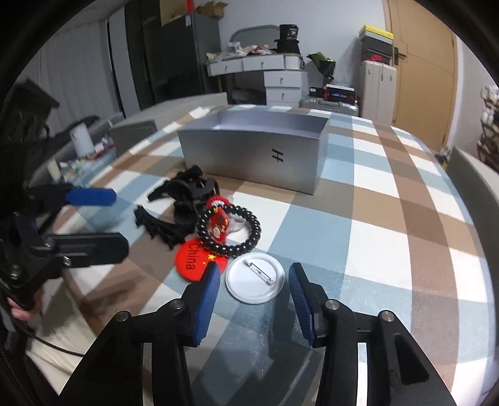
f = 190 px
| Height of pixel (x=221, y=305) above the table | 0.0 cm |
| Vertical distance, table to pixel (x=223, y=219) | 2.1 cm |
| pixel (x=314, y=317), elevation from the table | 4.5 cm |
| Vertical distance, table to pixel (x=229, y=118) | 5.3 cm |
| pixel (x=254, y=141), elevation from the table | 5.3 cm |
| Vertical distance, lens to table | 12.5 cm |
